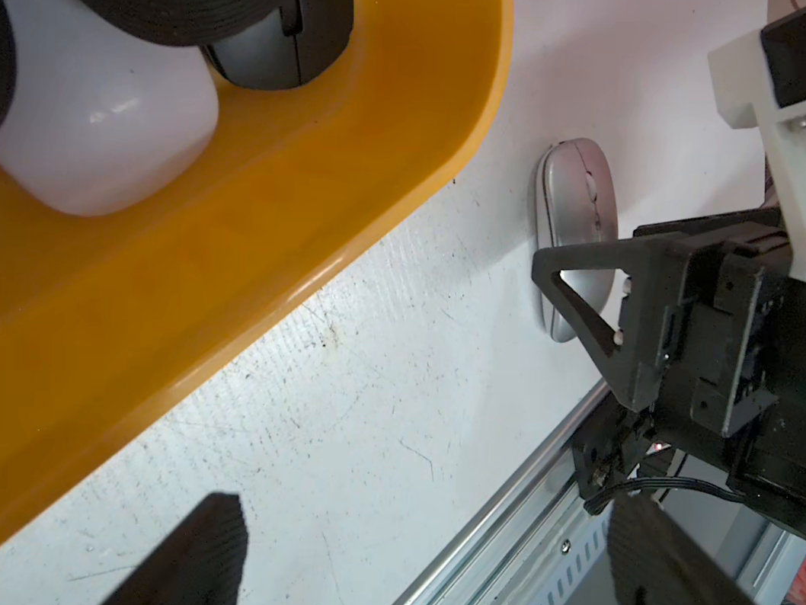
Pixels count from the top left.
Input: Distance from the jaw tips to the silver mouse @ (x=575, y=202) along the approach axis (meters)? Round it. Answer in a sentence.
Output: The silver mouse @ (x=575, y=202) lies ahead of the gripper tips, along the gripper axis, by 0.18m.
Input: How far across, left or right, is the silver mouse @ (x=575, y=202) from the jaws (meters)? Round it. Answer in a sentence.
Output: The lateral move that lines the hand up with the silver mouse @ (x=575, y=202) is 0.08m to the right.
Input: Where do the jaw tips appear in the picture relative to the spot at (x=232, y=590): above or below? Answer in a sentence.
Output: The jaw tips appear above the spot at (x=232, y=590) in the picture.
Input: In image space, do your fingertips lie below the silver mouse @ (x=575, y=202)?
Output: Yes.
